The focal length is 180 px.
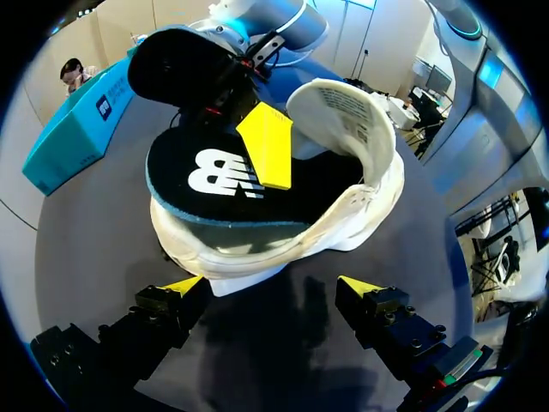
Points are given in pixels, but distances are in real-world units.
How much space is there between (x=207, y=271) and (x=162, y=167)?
0.067m

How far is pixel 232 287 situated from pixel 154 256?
0.335ft

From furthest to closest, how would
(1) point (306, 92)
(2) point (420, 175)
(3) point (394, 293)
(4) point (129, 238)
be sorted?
(2) point (420, 175), (4) point (129, 238), (1) point (306, 92), (3) point (394, 293)

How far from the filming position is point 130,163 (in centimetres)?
23.5

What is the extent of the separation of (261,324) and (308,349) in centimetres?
5.9

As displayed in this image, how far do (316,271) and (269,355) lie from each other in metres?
0.106

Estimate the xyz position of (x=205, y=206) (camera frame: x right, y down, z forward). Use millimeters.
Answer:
(-26, -1, 67)

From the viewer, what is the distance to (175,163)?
66 millimetres

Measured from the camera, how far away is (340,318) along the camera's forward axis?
0.163 m

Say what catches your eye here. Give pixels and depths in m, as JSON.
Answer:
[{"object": "yellow tag", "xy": [268, 146], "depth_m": 0.085}, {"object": "tongue", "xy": [347, 106], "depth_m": 0.083}]

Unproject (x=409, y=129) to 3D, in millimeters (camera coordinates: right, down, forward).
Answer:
(1692, -1000, 1611)

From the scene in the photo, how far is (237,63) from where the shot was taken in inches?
3.89

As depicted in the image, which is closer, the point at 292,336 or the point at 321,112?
the point at 321,112

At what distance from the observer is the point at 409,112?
4.771ft

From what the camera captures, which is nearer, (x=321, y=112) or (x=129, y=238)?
(x=321, y=112)

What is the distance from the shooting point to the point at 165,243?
90mm

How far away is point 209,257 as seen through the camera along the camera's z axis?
0.313ft

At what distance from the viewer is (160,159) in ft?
0.205
